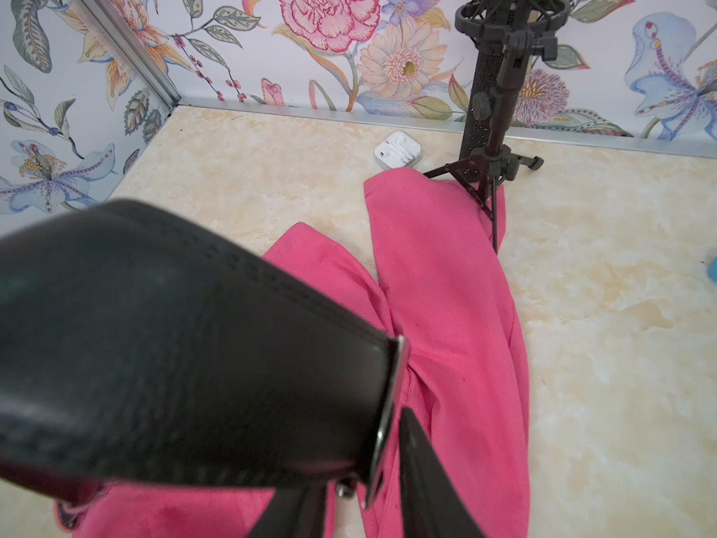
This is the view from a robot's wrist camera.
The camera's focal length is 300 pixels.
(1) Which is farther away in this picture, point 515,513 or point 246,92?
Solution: point 246,92
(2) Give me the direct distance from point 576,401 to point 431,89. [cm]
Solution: 41.6
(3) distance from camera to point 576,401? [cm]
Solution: 28.9
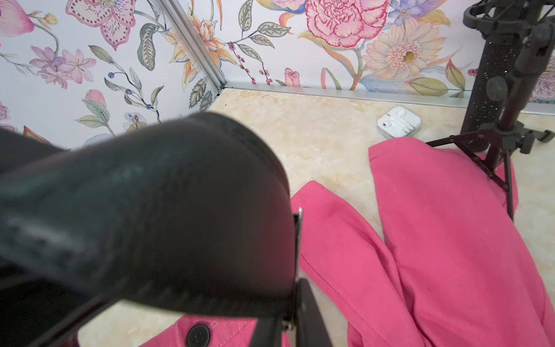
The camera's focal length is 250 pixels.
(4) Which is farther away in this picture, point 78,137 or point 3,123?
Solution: point 78,137
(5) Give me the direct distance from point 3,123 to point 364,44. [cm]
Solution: 66.6
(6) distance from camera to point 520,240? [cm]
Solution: 24.9
